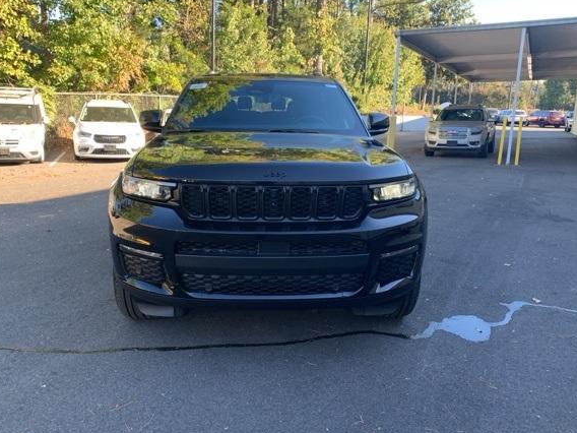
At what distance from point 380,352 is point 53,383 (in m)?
2.00

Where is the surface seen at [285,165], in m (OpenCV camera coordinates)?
(-0.01, -0.30, 2.96)

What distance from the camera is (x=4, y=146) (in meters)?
12.1

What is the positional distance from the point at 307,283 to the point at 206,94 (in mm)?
2381

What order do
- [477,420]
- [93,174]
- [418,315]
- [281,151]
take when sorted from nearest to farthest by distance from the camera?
[477,420] < [281,151] < [418,315] < [93,174]

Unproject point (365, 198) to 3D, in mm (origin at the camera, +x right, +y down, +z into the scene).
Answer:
(447, -104, 2979)

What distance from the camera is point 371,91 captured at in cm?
4005

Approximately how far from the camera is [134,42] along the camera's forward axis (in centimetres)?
2016

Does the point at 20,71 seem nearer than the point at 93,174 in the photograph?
No

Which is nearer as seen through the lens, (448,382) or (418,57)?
(448,382)

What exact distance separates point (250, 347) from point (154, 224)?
1.09 m

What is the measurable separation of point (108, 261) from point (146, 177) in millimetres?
2302

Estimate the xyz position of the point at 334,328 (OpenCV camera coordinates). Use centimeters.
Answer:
(33, 80, 366)

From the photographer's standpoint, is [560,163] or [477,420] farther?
[560,163]

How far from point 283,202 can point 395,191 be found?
72 centimetres

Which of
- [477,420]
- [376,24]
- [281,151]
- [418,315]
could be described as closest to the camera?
[477,420]

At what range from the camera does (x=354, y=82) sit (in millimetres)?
40416

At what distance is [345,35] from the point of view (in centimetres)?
3994

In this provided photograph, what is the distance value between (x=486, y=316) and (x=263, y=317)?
5.64 ft

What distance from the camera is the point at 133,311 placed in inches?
135

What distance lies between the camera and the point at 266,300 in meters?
2.92

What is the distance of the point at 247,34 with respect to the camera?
28827mm

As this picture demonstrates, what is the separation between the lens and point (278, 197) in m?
2.88
